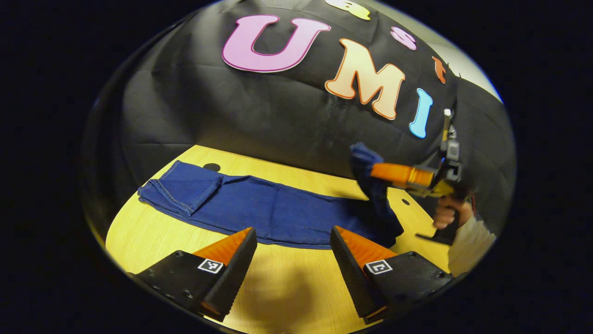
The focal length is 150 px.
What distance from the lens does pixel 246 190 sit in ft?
1.24

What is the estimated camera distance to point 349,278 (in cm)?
7.4

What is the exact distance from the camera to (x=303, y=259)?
24.3 centimetres

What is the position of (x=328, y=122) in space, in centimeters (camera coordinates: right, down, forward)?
(11.0, -18.4, 47.2)

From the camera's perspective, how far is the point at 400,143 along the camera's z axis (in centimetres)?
55.2

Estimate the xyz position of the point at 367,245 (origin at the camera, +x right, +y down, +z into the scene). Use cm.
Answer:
(5.9, 7.1, 9.8)

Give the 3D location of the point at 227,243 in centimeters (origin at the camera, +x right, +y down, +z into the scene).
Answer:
(-5.8, 7.0, 10.2)

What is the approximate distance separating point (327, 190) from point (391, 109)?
1.467 ft

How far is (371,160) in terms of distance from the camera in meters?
0.27

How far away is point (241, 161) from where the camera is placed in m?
0.49

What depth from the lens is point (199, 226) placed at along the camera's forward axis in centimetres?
23.2

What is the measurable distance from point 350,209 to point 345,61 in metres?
0.55

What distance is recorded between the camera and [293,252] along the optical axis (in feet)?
0.83

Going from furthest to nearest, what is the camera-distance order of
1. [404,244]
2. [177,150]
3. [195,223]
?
[177,150], [404,244], [195,223]

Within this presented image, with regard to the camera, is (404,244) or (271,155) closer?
(404,244)

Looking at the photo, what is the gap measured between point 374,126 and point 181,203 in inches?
26.16

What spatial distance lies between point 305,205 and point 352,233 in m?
0.28

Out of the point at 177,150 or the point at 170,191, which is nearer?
the point at 170,191

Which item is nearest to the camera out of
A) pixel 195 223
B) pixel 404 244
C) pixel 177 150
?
pixel 195 223

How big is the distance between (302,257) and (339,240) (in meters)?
0.18

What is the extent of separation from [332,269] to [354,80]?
1.955 feet

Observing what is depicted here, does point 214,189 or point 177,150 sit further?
point 177,150

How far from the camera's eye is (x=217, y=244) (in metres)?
0.10
